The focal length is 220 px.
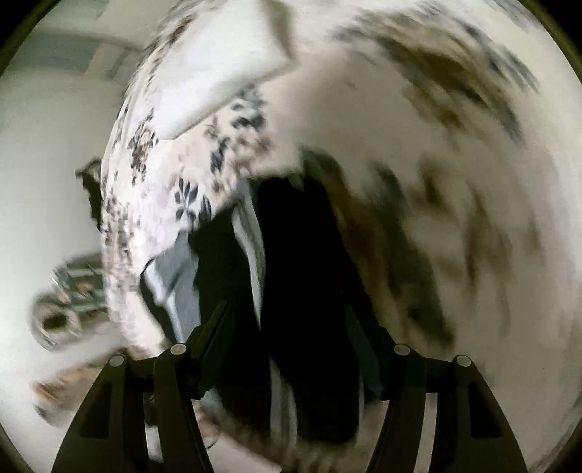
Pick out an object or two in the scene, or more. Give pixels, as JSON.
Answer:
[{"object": "floral bedspread", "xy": [159, 189]}, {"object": "dark garment", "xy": [301, 262]}, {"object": "pale floor", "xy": [41, 178]}]

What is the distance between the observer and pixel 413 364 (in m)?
0.06
